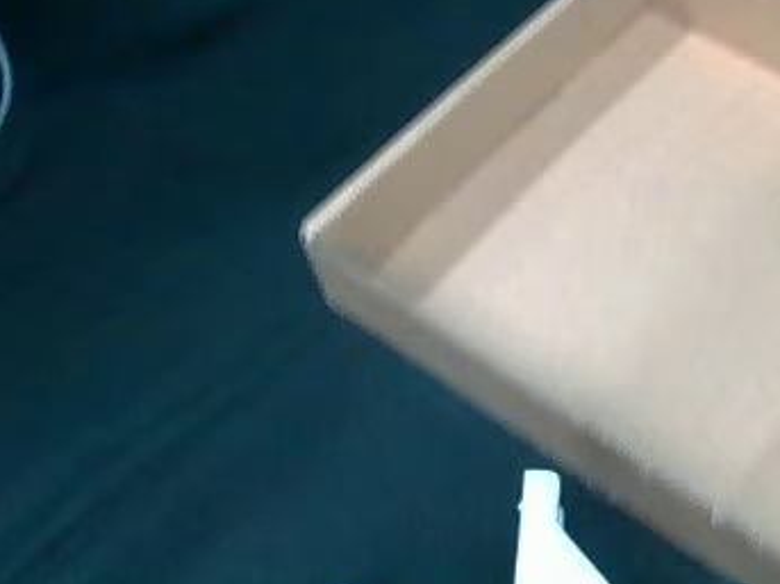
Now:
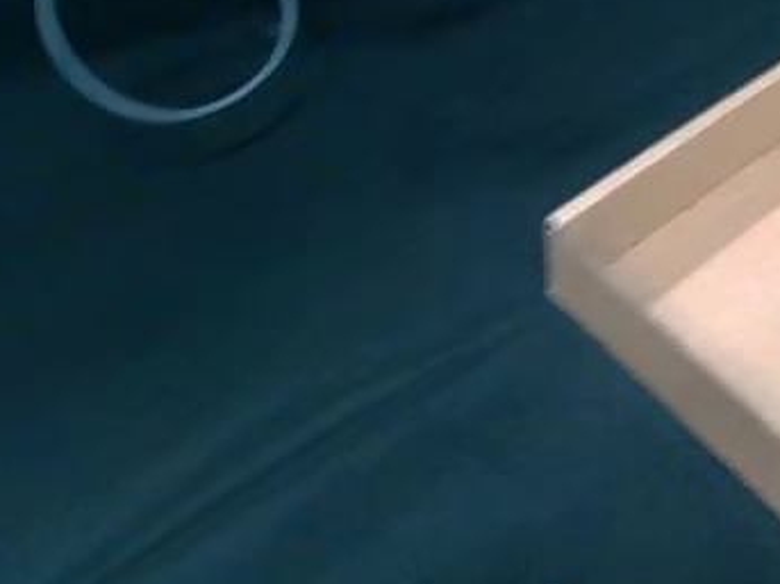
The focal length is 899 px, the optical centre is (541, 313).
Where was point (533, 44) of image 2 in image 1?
[283, 53]
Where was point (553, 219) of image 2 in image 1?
[305, 232]
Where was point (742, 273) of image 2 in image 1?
[513, 247]
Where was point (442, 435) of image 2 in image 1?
[237, 464]
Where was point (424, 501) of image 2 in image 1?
[226, 533]
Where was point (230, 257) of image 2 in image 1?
out of view
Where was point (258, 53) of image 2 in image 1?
out of view
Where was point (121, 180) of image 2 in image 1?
out of view
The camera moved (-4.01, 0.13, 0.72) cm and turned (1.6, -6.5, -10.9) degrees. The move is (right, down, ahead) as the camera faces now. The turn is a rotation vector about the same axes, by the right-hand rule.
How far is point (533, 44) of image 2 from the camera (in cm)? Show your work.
In image 1: (283, 53)
Lens distortion: small
Corrected for the turn = (283, 53) rotated by (-1.6, 6.5, 10.9) degrees = (441, 52)
Parallax in x = 441 - 533 = -92 px
Pixels from centre = 441 - 541 = -100 px
Depth = (focal length * move right - pixels from centre * move ahead) / parallax = (899 * (-4.01) - (-100) * 0.72) / (-92) = (-3604.99 - (-72)) / (-92) = -3532.99 / (-92) = 38.4 cm
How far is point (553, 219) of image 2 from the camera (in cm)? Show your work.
In image 1: (305, 232)
Lens distortion: small
Corrected for the turn = (305, 232) rotated by (-1.6, 6.5, 10.9) degrees = (428, 226)
Parallax in x = 428 - 553 = -125 px
Pixels from centre = 428 - 541 = -113 px
Depth = (focal length * move right - pixels from centre * move ahead) / parallax = (899 * (-4.01) - (-113) * 0.72) / (-125) = (-3604.99 - (-81.36)) / (-125) = -3523.63 / (-125) = 28.2 cm
